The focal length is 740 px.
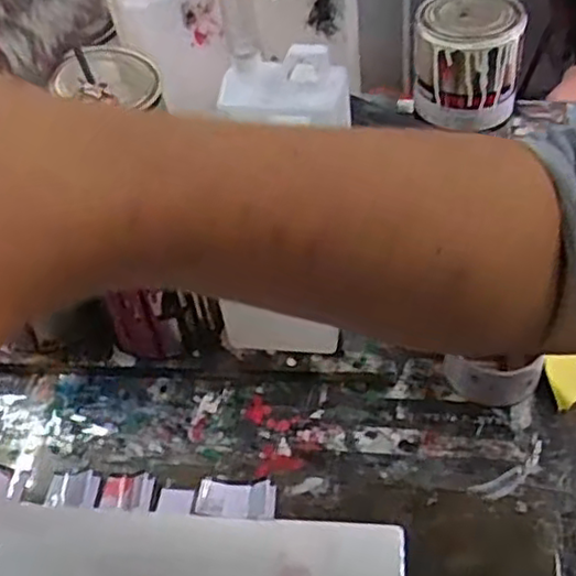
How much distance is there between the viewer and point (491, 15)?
2.469 feet

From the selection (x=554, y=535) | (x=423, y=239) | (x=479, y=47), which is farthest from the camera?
(x=479, y=47)

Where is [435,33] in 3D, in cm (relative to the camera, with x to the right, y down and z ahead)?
(14.9, -25.6, 73.8)

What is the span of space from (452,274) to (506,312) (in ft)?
0.142

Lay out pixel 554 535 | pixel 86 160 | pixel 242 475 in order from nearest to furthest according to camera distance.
1. pixel 86 160
2. pixel 554 535
3. pixel 242 475

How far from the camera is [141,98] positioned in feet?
2.284

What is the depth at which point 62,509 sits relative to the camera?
22.88 inches

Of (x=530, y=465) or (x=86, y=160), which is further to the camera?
(x=530, y=465)

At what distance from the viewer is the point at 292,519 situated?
55.6cm

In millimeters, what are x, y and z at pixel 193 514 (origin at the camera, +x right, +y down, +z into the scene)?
(-72, 173, 568)

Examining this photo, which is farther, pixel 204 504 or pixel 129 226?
pixel 204 504

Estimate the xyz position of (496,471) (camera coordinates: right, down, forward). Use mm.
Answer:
(162, 143, 567)

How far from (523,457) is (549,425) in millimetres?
38

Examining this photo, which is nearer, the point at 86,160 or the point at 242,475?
the point at 86,160

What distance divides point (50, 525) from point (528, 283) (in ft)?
1.442

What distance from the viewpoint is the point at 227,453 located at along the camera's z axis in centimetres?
60.0

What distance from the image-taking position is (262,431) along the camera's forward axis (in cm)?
60.9

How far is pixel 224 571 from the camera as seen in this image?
539mm

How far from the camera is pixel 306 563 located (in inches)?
21.04

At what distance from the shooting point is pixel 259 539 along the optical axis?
21.71 inches

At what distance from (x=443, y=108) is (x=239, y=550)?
493 mm

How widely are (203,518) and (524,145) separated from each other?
15.37 inches

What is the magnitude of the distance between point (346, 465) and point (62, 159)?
0.469 meters
